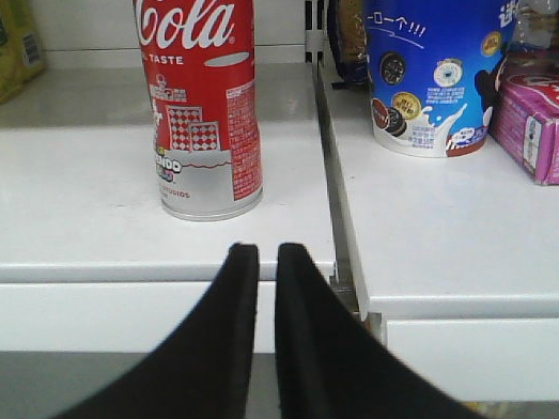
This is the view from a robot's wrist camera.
forward reach from fingertips to the pink box at 558,119 (centimetres) = 13.9
the pink box at 558,119 left/right from fingers (centimetres; use signs: + is right) = 13.9
sideways and up-down fingertip shift to the blue cup at 430,49 (centimetres; count right and down as positive) = [8.5, -2.1]
the blue cup at 430,49 ahead of fingertips along the tool axis (centimetres) = 17.2
